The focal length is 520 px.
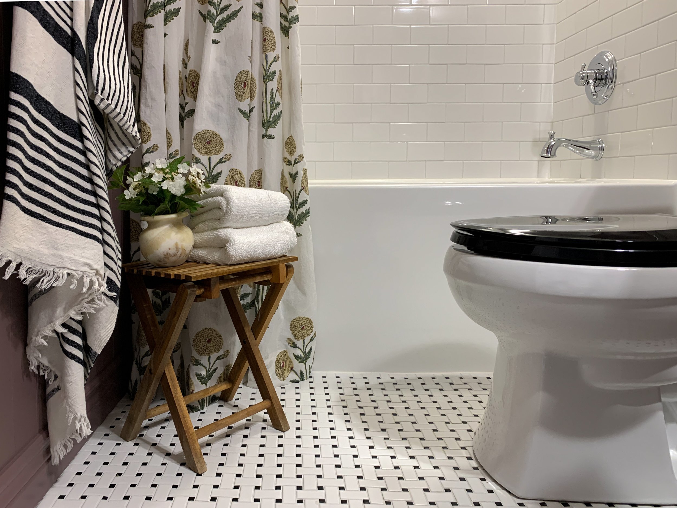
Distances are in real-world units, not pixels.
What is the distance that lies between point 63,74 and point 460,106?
185cm

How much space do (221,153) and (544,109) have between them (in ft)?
5.37

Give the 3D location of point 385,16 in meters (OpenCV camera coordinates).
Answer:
(0.21, -1.05, 2.30)

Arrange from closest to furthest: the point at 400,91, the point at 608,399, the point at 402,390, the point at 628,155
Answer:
the point at 608,399, the point at 402,390, the point at 628,155, the point at 400,91

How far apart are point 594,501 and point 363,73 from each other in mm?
1893

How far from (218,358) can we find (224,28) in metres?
0.90

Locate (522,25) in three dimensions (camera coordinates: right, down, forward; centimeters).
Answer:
(83, -102, 232)

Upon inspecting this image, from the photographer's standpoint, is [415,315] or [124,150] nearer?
[124,150]

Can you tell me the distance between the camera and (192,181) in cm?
109

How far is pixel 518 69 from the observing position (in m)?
2.35

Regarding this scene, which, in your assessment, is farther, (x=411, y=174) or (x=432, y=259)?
(x=411, y=174)

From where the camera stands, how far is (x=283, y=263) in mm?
1271

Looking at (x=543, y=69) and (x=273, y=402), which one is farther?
(x=543, y=69)

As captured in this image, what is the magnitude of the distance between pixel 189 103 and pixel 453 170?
1.36m

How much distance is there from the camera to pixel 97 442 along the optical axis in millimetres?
1188

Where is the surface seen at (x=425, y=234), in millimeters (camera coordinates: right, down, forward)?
(268, -61, 1586)

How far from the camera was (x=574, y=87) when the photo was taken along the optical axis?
219 cm

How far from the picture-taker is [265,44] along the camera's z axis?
57.1 inches

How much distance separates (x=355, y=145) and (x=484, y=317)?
151 cm

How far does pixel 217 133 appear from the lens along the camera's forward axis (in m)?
1.41

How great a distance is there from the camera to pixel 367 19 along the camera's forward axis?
90.4 inches

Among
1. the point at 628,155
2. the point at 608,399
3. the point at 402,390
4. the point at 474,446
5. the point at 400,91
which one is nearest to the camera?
the point at 608,399

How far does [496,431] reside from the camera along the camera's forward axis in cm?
107
